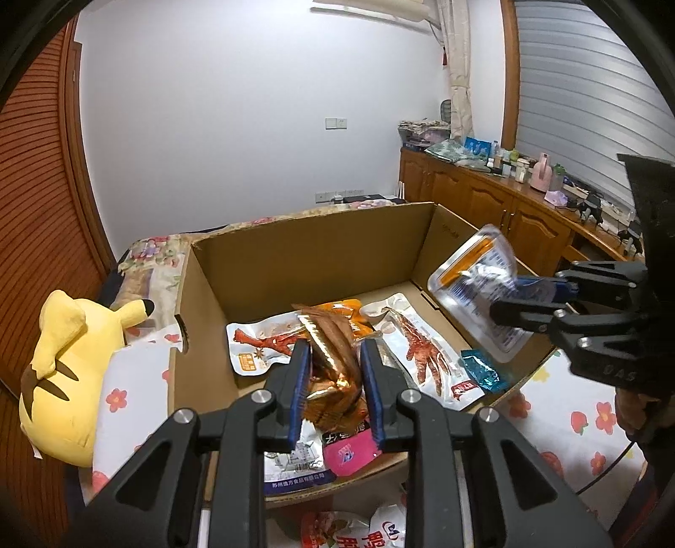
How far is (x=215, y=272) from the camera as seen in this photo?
0.26 meters

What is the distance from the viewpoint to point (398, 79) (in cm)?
158.4

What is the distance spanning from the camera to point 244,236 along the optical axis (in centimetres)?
25.4

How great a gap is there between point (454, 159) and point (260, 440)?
6.050ft

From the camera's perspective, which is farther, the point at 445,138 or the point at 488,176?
the point at 445,138

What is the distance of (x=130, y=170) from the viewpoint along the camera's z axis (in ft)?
4.29

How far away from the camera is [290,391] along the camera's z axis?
83 mm

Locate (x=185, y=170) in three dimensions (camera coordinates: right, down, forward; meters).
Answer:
(-1.071, -0.782, 1.502)

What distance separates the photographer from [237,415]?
67 millimetres

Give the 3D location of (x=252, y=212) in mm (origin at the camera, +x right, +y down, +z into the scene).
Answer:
(-647, -525, 1899)

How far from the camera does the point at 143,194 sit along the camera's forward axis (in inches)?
57.30

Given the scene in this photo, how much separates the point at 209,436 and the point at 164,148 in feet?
6.50

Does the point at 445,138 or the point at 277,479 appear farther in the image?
the point at 445,138

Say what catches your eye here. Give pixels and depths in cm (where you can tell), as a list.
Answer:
- gold-brown foil packet [329,337]: 11.3 cm
- yellow plush toy [72,346]
- open cardboard box [317,253]: 29.7 cm
- flowered bedspread [570,413]

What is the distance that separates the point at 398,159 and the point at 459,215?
2.708 feet

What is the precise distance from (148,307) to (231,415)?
69.4 cm

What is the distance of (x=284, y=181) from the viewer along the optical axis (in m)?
1.85

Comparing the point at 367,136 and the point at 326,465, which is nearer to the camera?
the point at 326,465
